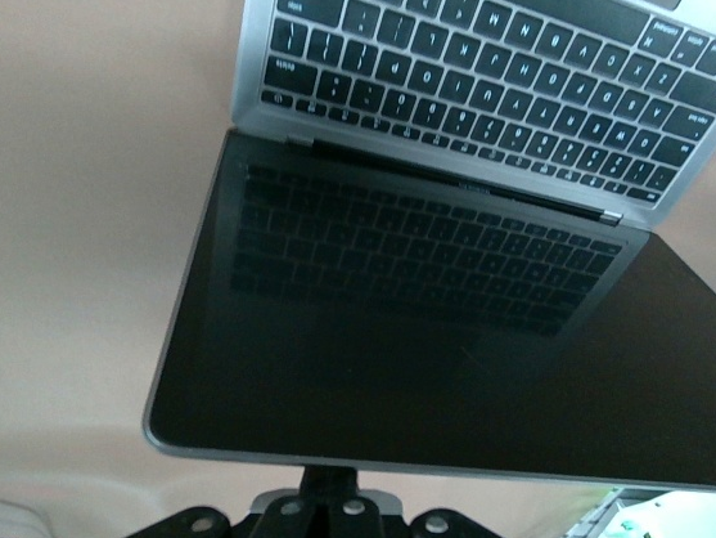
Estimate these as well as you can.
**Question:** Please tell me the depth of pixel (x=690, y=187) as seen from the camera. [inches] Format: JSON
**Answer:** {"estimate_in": 13.4}

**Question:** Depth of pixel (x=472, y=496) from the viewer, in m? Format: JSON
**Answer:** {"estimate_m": 0.557}

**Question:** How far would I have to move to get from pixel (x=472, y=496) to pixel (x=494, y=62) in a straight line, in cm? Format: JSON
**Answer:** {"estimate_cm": 47.2}

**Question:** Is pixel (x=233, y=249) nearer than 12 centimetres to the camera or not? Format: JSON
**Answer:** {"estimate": false}

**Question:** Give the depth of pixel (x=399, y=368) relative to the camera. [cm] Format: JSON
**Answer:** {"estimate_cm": 17.3}

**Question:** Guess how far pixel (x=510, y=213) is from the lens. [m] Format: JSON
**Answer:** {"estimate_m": 0.303}

